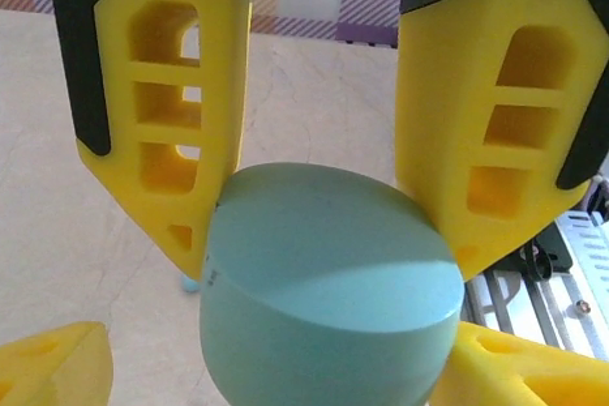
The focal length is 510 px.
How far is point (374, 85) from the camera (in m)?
0.579
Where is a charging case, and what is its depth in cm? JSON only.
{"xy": [329, 324], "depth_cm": 6.5}
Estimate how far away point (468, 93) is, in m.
0.077
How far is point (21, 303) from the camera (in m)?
0.352
